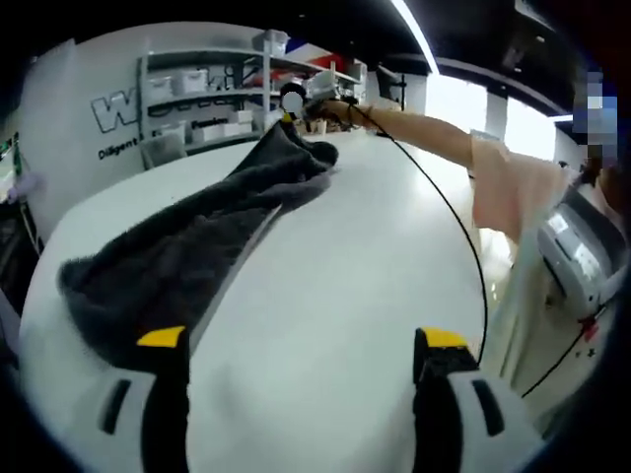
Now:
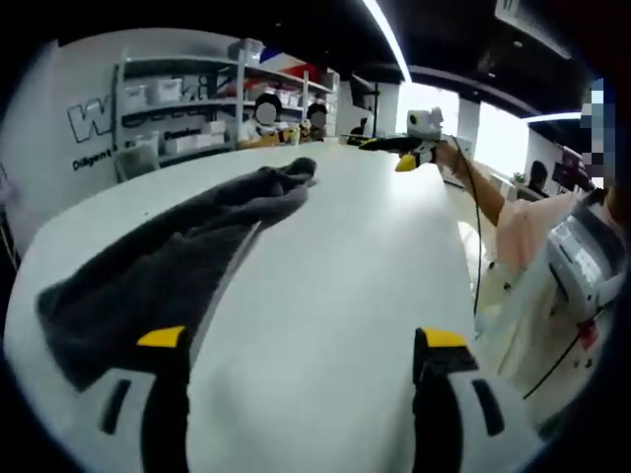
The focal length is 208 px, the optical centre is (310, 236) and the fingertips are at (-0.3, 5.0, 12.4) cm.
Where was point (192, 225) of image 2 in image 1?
[216, 208]
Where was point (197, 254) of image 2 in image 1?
[218, 233]
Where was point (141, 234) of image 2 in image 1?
[166, 215]
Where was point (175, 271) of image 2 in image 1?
[198, 247]
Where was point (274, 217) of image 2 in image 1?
[294, 202]
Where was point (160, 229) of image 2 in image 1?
[185, 210]
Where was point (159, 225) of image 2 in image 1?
[184, 207]
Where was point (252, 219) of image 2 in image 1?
[273, 203]
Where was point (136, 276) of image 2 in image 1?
[160, 252]
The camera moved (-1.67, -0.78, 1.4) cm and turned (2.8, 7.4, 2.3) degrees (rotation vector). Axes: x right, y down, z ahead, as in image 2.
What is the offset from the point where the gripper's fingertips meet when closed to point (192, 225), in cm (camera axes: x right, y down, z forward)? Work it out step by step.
Same point in image 1: (216, 208)
Lens distortion: too large to triangulate
Depth ≈ 29.8 cm
Right of the camera ≈ -19.0 cm
Down from the camera ≈ -1.9 cm
Offset = (right, down, depth) - fingertips = (-19.0, -1.9, 29.8) - (-0.3, 5.0, 12.4) = (-18.7, -6.9, 17.4) cm
Between the fingers? no
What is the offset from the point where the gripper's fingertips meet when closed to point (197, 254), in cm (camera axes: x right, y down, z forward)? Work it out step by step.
Same point in image 1: (218, 233)
Lens distortion: too large to triangulate
Depth ≈ 23.0 cm
Right of the camera ≈ -13.9 cm
Down from the camera ≈ 2.2 cm
Offset = (right, down, depth) - fingertips = (-13.9, 2.2, 23.0) - (-0.3, 5.0, 12.4) = (-13.6, -2.8, 10.6) cm
Between the fingers? no
